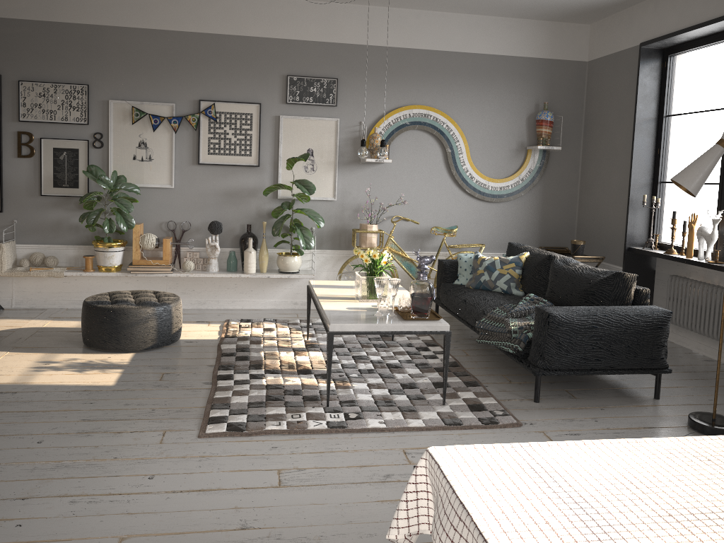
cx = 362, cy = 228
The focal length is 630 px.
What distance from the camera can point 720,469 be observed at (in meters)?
1.30

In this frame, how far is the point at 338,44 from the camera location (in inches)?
239

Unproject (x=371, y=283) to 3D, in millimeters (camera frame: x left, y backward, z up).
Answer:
(-64, -4178, -368)

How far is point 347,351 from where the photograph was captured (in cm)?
474

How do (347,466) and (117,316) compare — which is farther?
(117,316)

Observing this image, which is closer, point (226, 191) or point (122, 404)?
point (122, 404)

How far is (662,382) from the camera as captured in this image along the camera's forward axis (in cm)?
434

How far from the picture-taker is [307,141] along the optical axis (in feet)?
20.0

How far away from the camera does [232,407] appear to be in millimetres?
3536

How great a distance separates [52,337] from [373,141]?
326 centimetres

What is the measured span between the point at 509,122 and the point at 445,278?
184cm

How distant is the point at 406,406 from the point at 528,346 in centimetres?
95

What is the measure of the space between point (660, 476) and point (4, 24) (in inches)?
244

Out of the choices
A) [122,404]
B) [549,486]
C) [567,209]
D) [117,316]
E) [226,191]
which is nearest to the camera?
[549,486]

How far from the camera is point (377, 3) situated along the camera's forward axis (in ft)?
19.7

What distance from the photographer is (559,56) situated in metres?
6.47

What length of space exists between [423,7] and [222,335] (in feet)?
11.9

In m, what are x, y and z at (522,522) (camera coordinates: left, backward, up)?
(-0.27, -1.07, -0.50)

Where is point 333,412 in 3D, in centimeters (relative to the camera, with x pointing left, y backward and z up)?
(16, -351, -103)

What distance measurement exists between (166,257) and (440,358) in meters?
2.71

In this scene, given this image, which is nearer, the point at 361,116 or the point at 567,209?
the point at 361,116

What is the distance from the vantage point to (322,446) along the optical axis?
3121 millimetres

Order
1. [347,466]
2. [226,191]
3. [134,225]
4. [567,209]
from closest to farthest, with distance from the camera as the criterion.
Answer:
[347,466] → [134,225] → [226,191] → [567,209]
